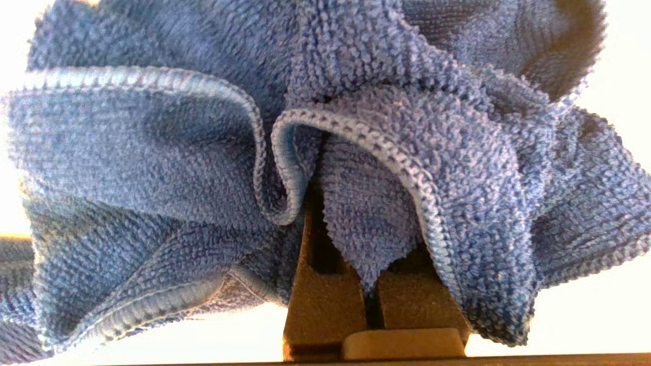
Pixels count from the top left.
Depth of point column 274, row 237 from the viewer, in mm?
The camera is 115 mm from point column 274, row 237.

